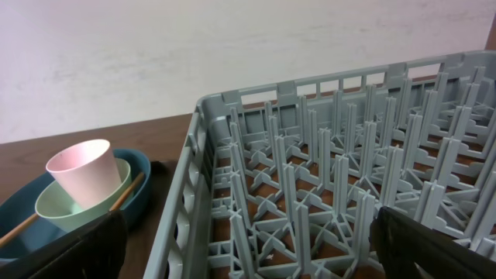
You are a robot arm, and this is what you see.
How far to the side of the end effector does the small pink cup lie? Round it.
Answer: left: 20 centimeters
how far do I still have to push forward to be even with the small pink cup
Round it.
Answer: approx. 19 centimeters
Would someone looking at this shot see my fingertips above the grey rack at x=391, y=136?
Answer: no
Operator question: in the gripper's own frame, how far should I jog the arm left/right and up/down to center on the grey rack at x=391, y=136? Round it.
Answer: right: 22 centimeters, down: 8 centimeters
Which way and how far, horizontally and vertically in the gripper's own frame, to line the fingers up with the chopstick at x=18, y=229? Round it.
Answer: left: 27 centimeters, down: 15 centimeters
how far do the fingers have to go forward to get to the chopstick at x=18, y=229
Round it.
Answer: approx. 15 centimeters
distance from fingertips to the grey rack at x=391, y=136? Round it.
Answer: approx. 36 centimeters
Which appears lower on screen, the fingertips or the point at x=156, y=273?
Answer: the point at x=156, y=273
